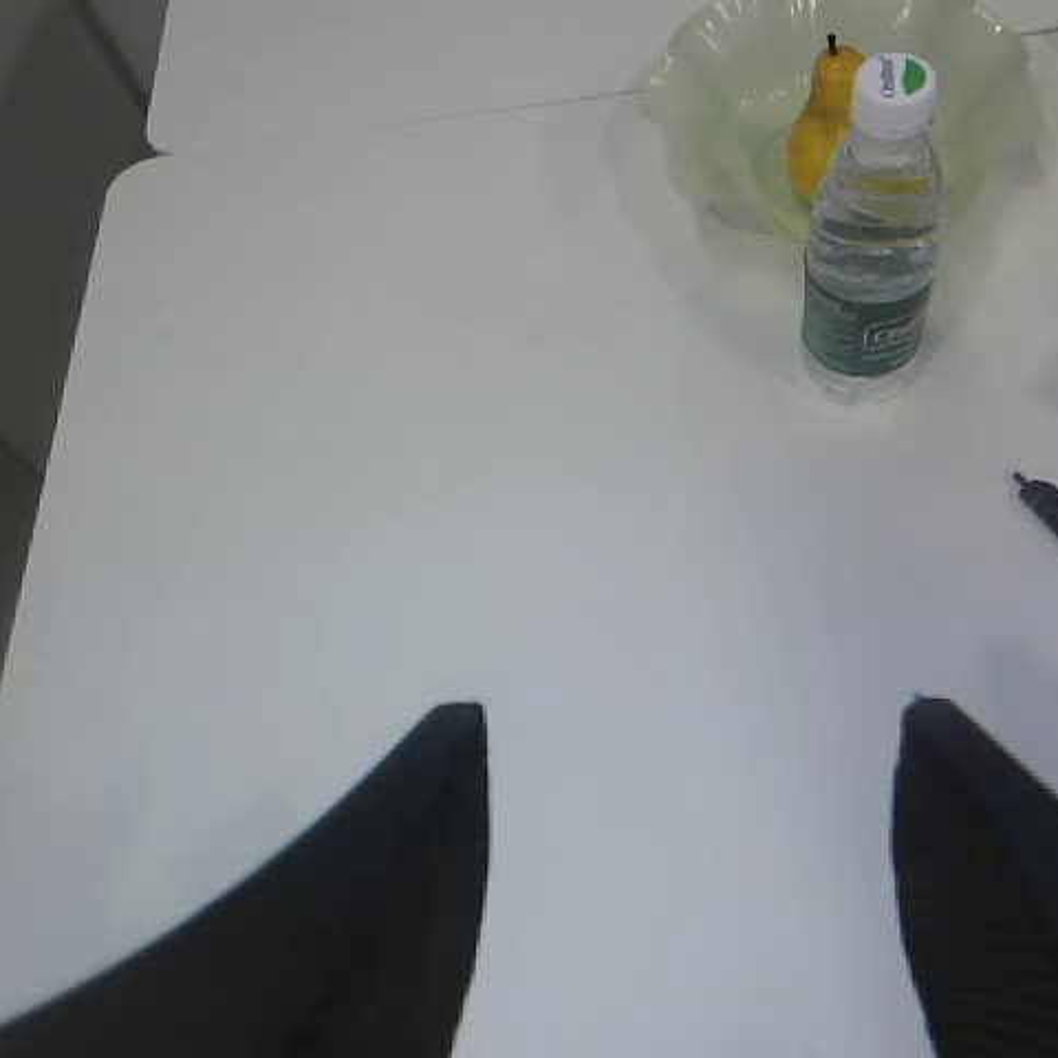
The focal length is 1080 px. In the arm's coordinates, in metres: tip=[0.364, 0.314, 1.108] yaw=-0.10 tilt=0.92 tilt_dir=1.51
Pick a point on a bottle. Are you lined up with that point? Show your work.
Bottle: pixel (880, 203)
Going straight down, the gripper lands at: (724, 1050)
Gap right in the image ≈ 0.072 m
Gap up in the image ≈ 0.301 m
Image right, in the arm's axes = (cos(yaw), sin(yaw)) = (cos(-0.10), sin(-0.10)) = (0.995, -0.100)
Image up, in the arm's axes = (-sin(yaw), cos(yaw)) = (0.100, 0.995)
Move = gap right × image right + gap up × image up = 0.072 × (0.995, -0.100) + 0.301 × (0.100, 0.995) = (0.102, 0.292) m
Target = tip + move = (0.364, 0.314) + (0.102, 0.292) = (0.466, 0.606) m
Distance to move = √(0.102² + 0.292²) = 0.309 m
Lined up (within 0.02 m)? 0.309 ≥ 0.02, so no
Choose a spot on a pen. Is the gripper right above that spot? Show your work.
Pen: pixel (1043, 497)
Going straight down, the gripper lands at: (724, 1050)
Gap right in the image ≈ 0.155 m
Gap up in the image ≈ 0.231 m
Image right, in the arm's axes = (cos(yaw), sin(yaw)) = (cos(-0.10), sin(-0.10)) = (0.995, -0.100)
Image up, in the arm's axes = (-sin(yaw), cos(yaw)) = (0.100, 0.995)
Move = gap right × image right + gap up × image up = 0.155 × (0.995, -0.100) + 0.231 × (0.100, 0.995) = (0.177, 0.214) m
Target = tip + move = (0.364, 0.314) + (0.177, 0.214) = (0.541, 0.528) m
Distance to move = √(0.177² + 0.214²) = 0.278 m
Lined up (within 0.02 m)? 0.278 ≥ 0.02, so no
